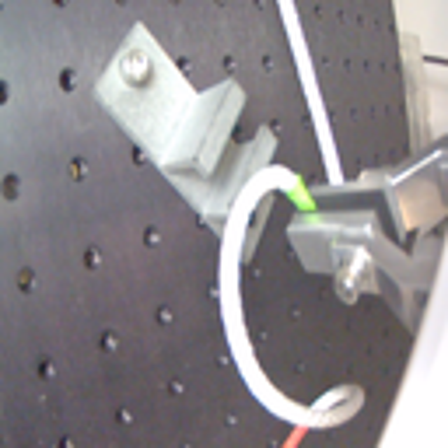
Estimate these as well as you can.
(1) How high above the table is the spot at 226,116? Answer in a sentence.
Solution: Relative to the table, the height of the spot at 226,116 is 1.1 inches.
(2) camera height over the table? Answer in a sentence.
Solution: The camera is 5.1 inches above the table.
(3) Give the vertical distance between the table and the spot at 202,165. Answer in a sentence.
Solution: Relative to the table, the height of the spot at 202,165 is 1.1 inches.
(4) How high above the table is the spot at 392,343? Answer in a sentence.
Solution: Relative to the table, the height of the spot at 392,343 is 0.0 inches.
